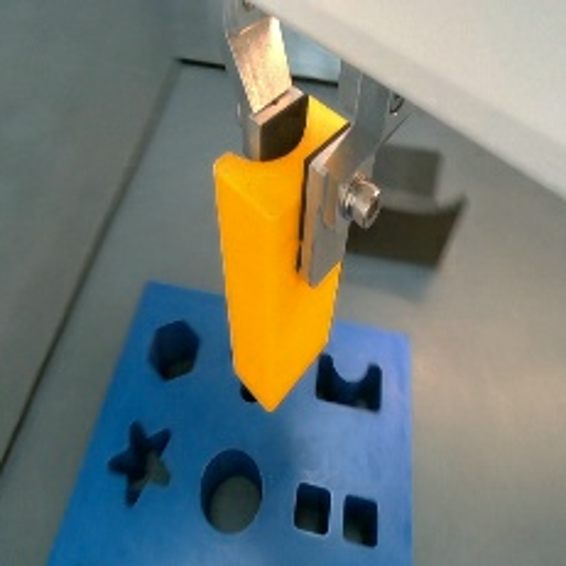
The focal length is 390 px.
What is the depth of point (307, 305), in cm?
16.9
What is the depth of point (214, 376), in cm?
29.9
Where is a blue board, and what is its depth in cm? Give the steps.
Pixel: (177, 449)
Opposite edges: (86, 455), (410, 455)
Apparent span = 410 - 86 = 324 px
True span ≈ 23.0 cm
Distance from the camera = focal length * true span / apparent span = 390 * 23.0 / 324 = 27.7 cm
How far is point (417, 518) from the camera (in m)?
0.304
